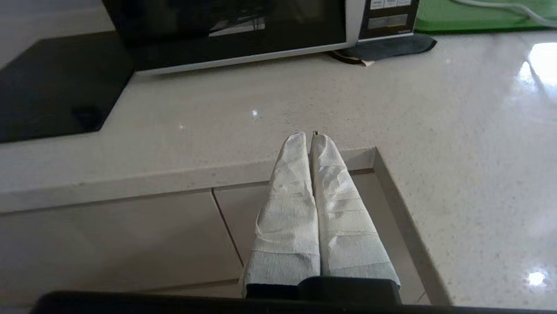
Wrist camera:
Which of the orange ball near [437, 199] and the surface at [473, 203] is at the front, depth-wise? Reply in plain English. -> I don't see the orange ball anywhere in the frame.
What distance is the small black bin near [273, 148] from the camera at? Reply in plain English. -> There isn't a small black bin in this view.
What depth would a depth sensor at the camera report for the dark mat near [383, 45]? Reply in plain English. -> From the lens, the dark mat near [383, 45] is about 0.494 metres away.
